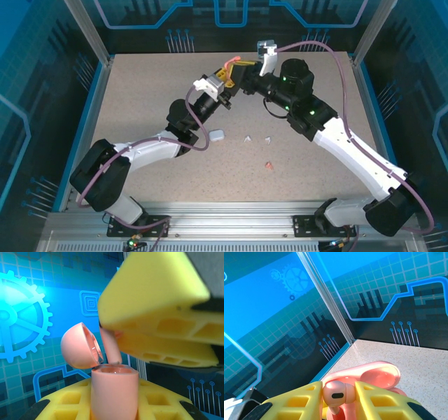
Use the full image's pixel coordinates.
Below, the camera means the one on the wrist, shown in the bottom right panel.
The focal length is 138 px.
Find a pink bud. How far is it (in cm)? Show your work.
Position in the image: (335, 392)
Opposite edges: (325, 402), (352, 385)
Apparent size = √((352 - 325)² + (402 - 385)²) = 32 px
True size ≈ 2.0 cm
Distance = focal length · true size / apparent size = 138 · 2.0 / 32 = 8.6 cm
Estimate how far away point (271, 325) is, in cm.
64.6
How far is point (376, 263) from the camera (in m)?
0.504
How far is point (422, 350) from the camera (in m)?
0.582
